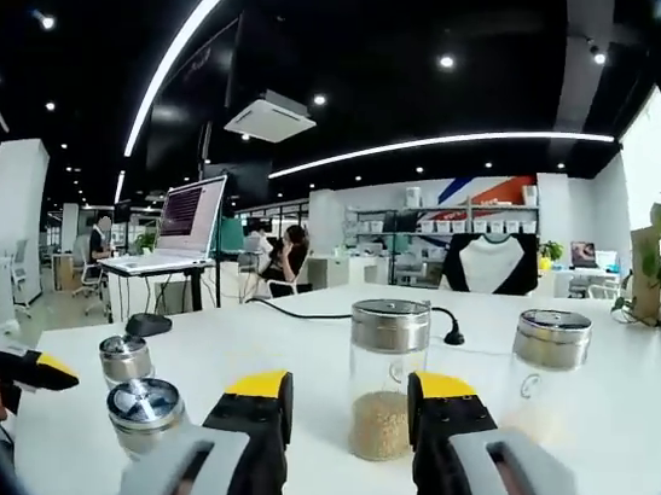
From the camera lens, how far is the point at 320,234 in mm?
5523

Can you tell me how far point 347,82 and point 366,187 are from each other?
9.728ft

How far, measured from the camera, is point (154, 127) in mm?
765

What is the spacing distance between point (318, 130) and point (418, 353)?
14.174 feet

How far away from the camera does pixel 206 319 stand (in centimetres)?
50.1

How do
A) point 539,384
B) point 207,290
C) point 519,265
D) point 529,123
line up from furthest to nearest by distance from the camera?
point 529,123 > point 207,290 > point 519,265 > point 539,384

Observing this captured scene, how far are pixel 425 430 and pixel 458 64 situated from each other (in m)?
3.145

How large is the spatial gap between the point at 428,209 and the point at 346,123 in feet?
7.894

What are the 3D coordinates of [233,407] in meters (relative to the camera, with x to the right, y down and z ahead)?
(-0.032, 0.050, 0.065)

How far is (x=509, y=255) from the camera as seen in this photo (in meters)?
0.867

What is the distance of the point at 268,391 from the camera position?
0.080 m

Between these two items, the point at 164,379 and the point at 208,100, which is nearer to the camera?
the point at 164,379

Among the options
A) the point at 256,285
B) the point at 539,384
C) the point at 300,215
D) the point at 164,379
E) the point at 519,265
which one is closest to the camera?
the point at 539,384

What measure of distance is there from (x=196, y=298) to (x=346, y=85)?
3.040 metres

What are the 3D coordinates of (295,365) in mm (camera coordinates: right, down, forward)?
(-50, 160, 320)

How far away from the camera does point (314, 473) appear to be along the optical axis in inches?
5.03

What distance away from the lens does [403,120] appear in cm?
344.9

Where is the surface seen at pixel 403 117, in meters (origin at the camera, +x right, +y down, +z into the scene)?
(1.051, -1.976, 3.387)

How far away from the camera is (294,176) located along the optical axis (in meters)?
5.529

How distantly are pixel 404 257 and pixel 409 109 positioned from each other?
234.1 centimetres

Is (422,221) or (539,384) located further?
(422,221)

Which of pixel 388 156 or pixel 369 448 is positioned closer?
pixel 369 448

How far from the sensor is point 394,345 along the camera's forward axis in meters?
0.140
